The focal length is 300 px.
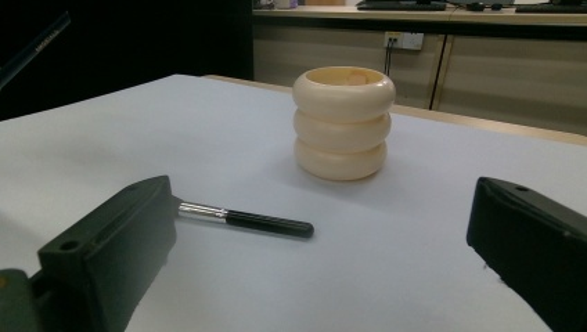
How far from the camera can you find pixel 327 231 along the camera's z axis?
25.0 centimetres

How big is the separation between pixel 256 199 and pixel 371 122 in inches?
5.18

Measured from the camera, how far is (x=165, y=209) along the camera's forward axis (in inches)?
3.24

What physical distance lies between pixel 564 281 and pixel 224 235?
221mm

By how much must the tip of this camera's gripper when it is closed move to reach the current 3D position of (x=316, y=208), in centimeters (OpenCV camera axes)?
(1.2, 3.3, 16.5)

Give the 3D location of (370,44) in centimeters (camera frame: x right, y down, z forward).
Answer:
(38.3, -59.7, 148.9)

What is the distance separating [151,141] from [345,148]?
0.883ft

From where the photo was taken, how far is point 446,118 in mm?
509

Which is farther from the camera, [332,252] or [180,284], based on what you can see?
[332,252]

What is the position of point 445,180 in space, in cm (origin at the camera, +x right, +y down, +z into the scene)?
(15.8, 1.6, 31.2)

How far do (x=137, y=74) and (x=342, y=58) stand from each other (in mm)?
1011

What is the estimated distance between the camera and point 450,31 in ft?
3.29

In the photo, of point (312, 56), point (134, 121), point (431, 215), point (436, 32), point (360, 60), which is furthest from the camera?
point (312, 56)

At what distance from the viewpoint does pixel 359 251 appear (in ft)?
0.76

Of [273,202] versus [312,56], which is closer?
[273,202]

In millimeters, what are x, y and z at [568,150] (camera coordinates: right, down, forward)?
(335, -18, 364)

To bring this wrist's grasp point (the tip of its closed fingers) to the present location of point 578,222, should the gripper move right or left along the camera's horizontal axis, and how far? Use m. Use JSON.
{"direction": "right", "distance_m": 0.050}

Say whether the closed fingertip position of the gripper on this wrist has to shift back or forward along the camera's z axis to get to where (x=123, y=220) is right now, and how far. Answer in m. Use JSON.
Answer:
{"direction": "back", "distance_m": 0.048}

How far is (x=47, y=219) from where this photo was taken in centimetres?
27.0

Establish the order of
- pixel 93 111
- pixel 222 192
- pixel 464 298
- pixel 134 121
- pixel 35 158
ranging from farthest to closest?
pixel 93 111
pixel 134 121
pixel 35 158
pixel 222 192
pixel 464 298

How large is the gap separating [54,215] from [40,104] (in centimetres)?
72.1

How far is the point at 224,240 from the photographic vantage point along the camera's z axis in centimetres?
24.4

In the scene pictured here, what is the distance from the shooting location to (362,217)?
0.26m

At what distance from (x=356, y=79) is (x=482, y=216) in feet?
0.91

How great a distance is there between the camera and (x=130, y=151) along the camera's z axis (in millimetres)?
380

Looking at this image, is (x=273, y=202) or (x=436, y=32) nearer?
(x=273, y=202)

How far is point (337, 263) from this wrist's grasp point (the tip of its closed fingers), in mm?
129
